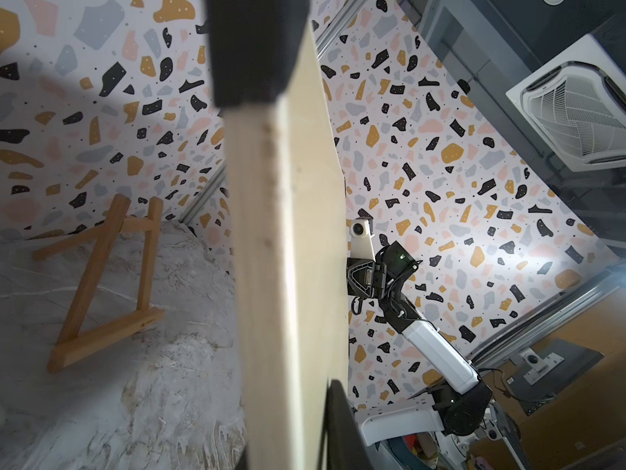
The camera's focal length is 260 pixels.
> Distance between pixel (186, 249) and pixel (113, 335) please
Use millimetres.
It's about 388 mm.
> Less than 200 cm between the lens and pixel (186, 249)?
Yes.
